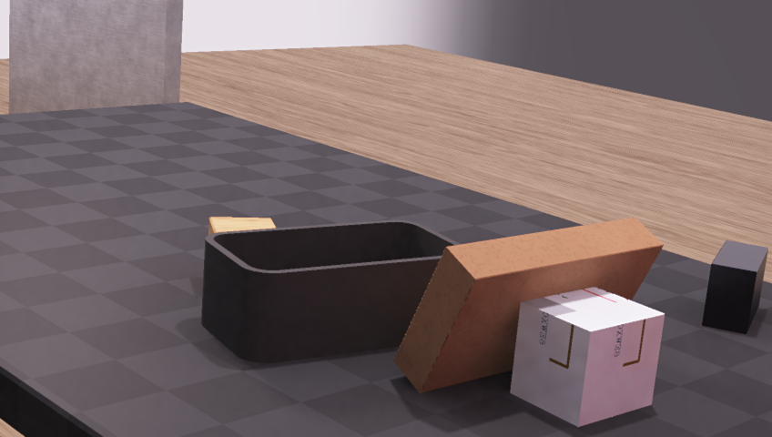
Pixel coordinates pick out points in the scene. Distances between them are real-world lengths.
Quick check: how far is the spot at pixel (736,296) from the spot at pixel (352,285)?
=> 263 mm
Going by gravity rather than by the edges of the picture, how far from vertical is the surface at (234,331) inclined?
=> 0 deg
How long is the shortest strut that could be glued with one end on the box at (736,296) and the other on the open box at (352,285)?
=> 167 mm
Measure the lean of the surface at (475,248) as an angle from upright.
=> 66 deg
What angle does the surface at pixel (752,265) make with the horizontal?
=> 1 deg
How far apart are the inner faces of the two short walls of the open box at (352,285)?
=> 139 mm
